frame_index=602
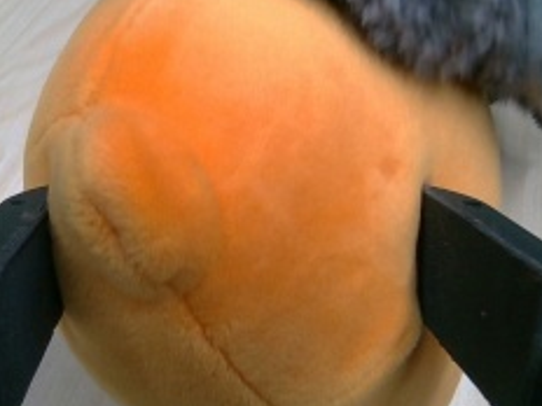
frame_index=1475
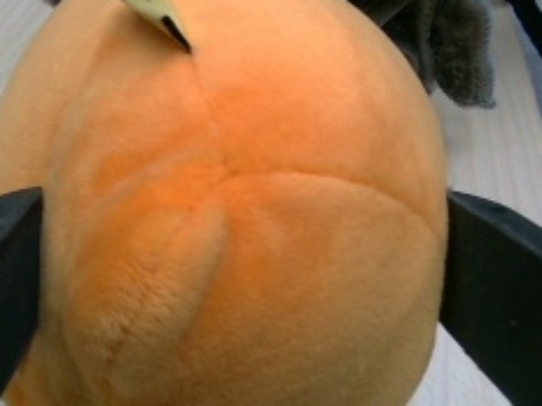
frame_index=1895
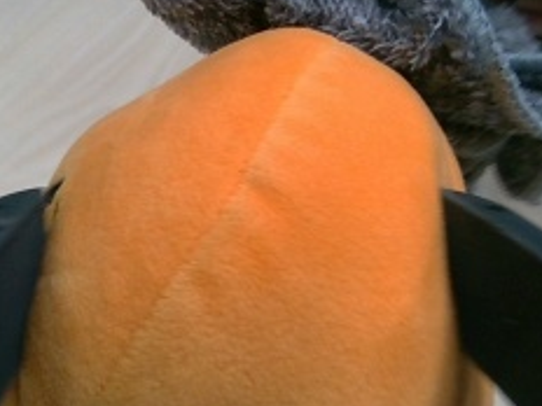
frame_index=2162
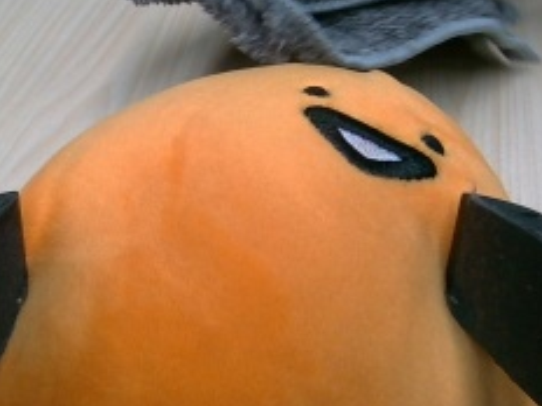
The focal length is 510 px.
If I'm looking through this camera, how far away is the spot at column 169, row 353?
90 millimeters
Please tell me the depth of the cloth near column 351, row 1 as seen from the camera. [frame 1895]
130 millimeters
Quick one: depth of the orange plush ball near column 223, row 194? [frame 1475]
71 millimeters
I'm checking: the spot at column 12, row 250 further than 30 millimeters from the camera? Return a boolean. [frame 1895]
True
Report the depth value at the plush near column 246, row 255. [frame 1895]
76 millimeters
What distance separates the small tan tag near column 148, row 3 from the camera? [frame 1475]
74 millimeters
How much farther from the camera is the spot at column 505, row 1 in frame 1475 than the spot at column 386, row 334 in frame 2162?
196 millimeters
